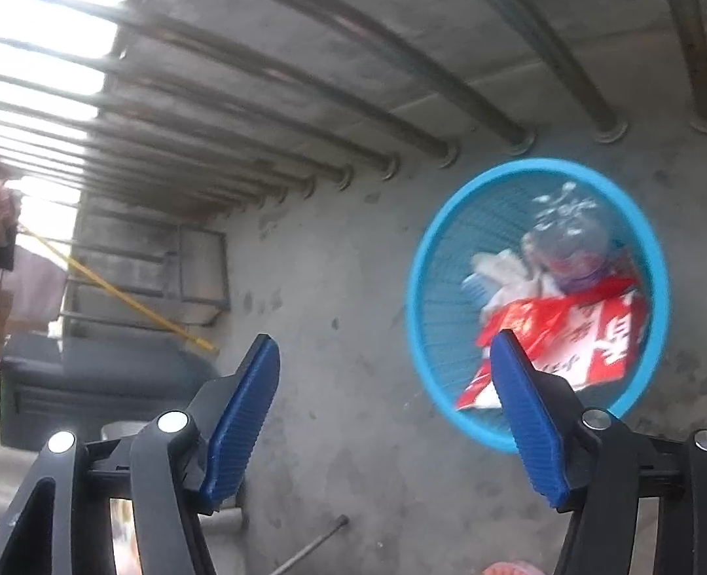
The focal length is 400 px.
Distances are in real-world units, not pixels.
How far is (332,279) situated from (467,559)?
59.7cm

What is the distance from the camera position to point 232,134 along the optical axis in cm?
68.2

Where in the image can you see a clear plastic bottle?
(565, 231)

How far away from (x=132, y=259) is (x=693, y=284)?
5.762ft

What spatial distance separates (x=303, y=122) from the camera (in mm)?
640

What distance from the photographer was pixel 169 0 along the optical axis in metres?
0.414

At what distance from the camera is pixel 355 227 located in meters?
0.806

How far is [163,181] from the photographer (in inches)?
46.07

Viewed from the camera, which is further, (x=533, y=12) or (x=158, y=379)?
(x=158, y=379)

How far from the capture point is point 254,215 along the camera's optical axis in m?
1.209

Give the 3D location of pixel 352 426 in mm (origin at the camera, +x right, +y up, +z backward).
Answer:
(-5, -266, -745)

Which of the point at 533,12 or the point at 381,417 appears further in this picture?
the point at 381,417

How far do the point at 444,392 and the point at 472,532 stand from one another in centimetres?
33.3

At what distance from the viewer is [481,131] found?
578 mm

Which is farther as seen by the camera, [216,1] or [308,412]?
[308,412]

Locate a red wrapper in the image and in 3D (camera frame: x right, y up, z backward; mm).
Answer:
[565,329], at (172, -38, -298)

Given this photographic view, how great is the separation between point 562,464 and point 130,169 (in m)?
1.299

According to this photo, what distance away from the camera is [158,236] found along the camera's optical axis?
157.8 cm

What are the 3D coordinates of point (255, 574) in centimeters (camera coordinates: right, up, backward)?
(-33.7, -93.8, -104.6)
